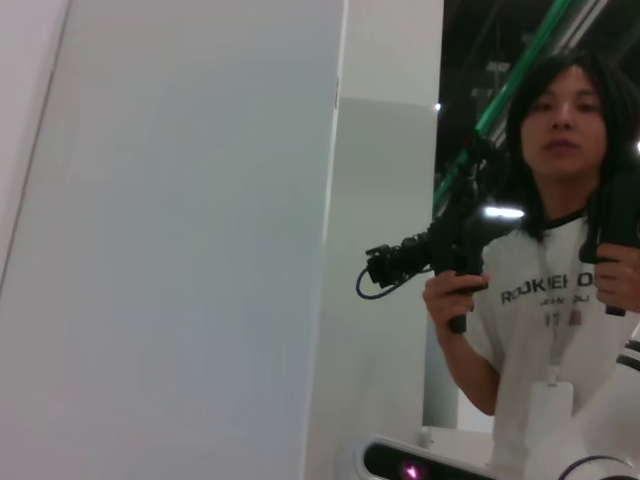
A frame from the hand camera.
### How far away does the spot at pixel (x=159, y=266) sit from the point where this was shot? Answer in cm. A rough figure will do.
80 centimetres or so.

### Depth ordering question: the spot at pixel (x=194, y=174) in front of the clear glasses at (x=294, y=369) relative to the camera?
I can't see the clear glasses here.

### What depth does the camera see the spot at pixel (x=587, y=303) at? Answer in cm. A rough figure will do.
Approximately 99 centimetres.

